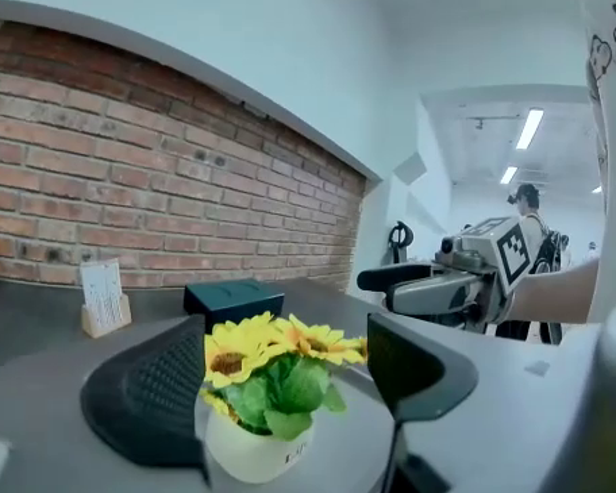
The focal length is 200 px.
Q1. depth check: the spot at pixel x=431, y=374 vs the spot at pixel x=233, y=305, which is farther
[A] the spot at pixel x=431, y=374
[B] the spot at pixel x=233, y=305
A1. B

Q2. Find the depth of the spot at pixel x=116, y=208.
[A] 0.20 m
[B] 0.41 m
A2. B

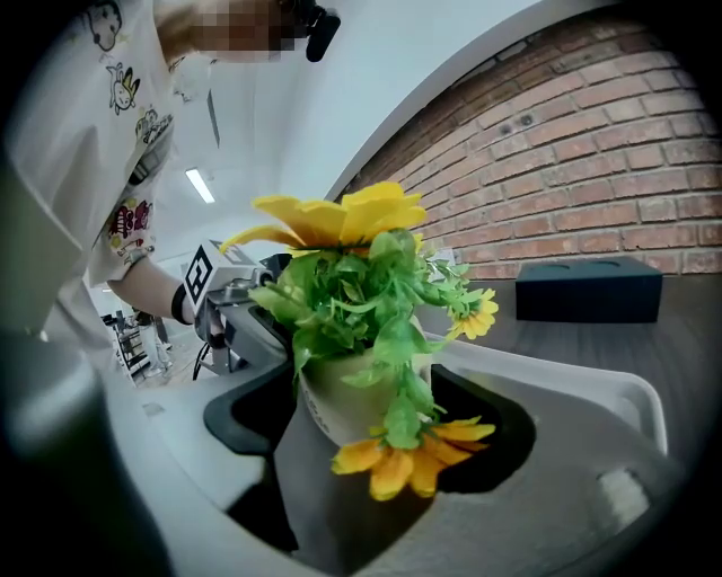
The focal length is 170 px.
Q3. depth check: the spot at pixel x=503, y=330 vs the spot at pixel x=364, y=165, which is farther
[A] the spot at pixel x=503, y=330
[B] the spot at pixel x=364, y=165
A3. B

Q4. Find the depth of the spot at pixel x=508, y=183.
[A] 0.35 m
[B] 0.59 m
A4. A

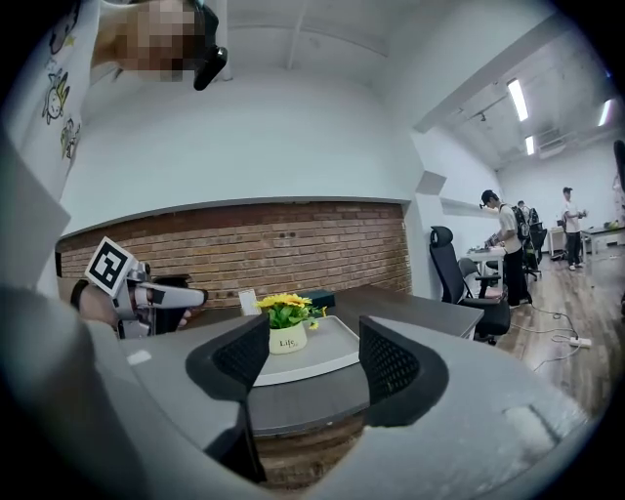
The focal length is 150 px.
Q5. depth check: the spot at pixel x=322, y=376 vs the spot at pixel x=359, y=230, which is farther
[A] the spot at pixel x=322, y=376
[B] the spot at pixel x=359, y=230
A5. B

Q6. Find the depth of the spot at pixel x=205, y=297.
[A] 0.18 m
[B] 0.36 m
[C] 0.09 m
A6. A

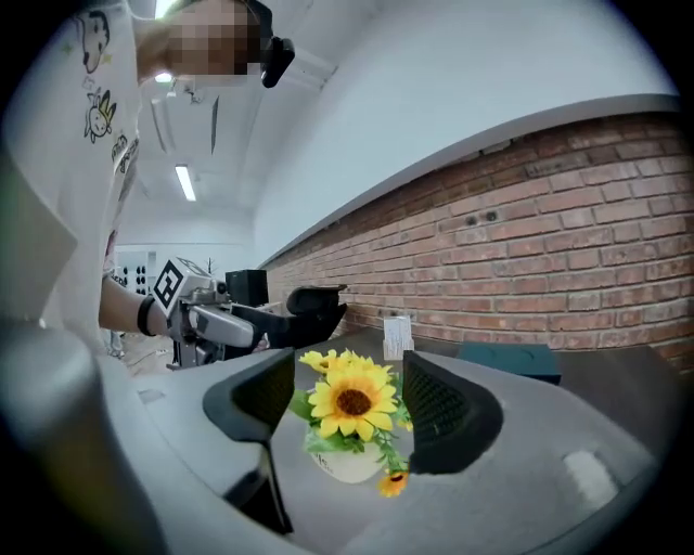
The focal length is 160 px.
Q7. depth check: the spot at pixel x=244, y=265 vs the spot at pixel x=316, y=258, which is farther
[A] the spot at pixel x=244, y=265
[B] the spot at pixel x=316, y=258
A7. A

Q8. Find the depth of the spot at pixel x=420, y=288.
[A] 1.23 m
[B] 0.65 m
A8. B

